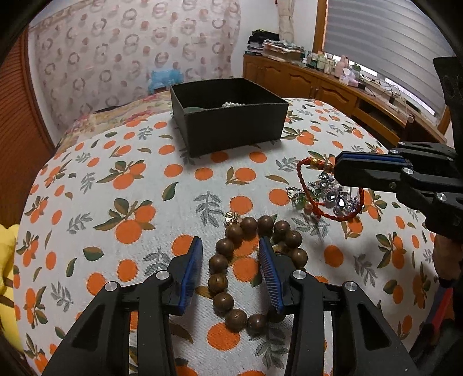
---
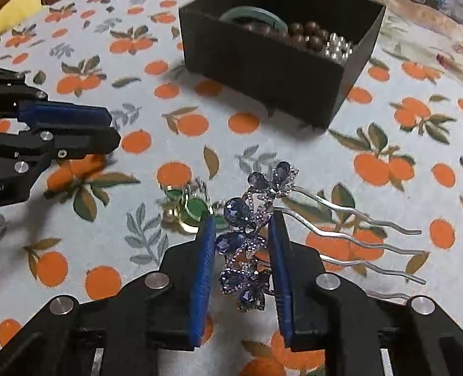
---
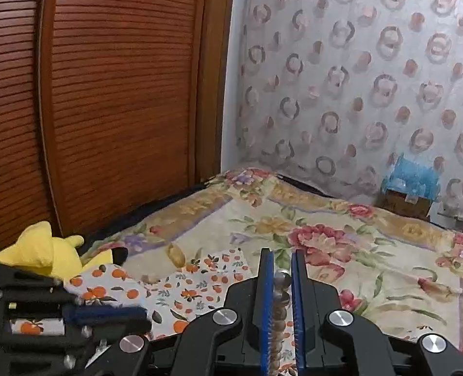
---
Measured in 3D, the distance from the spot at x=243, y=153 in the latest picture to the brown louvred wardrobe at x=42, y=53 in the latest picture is 187.7 cm.
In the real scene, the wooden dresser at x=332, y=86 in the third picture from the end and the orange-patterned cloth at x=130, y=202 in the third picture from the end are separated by 149.1 cm, point to point.
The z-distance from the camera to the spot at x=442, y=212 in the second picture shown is 16.9 cm.
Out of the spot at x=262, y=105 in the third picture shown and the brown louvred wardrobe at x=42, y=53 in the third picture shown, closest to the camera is the brown louvred wardrobe at x=42, y=53 in the third picture shown.
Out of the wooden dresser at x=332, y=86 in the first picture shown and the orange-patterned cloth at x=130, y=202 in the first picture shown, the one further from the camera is the wooden dresser.
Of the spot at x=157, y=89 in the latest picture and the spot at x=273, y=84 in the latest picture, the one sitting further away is the spot at x=273, y=84 in the latest picture.
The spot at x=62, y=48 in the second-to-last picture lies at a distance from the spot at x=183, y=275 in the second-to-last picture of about 30.1 cm.
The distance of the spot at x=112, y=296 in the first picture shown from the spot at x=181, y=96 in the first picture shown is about 27.3 cm.
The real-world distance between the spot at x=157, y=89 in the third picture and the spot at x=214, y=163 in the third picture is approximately 123.3 cm.
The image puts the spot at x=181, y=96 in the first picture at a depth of 23.9 cm.
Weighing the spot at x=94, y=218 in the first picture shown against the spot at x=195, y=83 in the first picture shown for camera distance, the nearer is the spot at x=94, y=218 in the first picture shown.
